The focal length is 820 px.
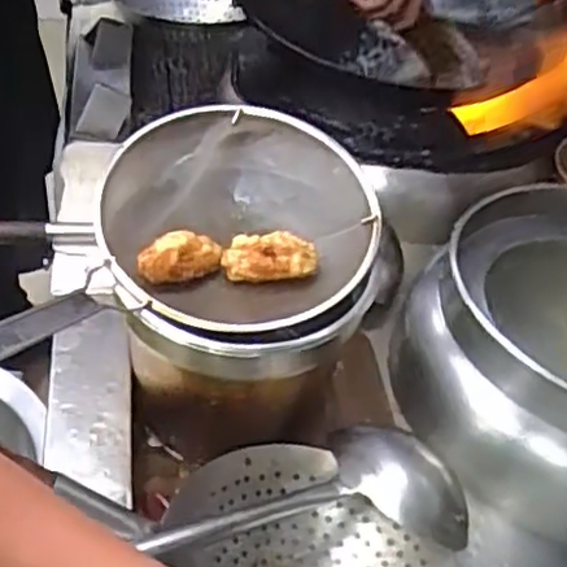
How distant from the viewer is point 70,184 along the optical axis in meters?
0.961

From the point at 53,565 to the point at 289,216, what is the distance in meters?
0.466

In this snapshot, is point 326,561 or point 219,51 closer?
point 326,561

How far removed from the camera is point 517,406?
31.23 inches

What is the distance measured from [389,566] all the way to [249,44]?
680 millimetres

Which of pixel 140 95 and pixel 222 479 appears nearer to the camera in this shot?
pixel 222 479

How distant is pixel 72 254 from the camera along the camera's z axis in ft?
2.847

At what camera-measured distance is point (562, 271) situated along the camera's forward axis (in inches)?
35.20

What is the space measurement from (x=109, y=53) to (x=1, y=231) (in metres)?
0.369

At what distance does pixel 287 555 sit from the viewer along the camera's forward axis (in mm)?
742

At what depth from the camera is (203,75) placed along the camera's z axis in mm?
1275

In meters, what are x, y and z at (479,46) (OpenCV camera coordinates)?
(0.243, -0.300, 1.063)

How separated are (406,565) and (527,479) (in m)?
0.152

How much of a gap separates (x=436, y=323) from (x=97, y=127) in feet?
1.502

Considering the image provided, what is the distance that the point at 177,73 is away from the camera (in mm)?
1279

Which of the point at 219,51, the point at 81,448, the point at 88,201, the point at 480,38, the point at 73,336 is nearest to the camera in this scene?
the point at 81,448

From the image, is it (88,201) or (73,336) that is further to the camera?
(88,201)

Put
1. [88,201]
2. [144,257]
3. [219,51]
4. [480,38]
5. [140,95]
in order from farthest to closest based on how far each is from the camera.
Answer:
[140,95], [219,51], [480,38], [88,201], [144,257]

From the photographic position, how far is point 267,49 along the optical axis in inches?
42.44

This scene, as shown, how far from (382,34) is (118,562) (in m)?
0.920

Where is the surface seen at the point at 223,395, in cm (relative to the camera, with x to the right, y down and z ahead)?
(-5.0, 9.2, 68.1)

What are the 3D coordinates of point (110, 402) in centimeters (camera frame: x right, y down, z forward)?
(-15.9, 11.0, 74.5)

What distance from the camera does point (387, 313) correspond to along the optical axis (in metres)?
0.926
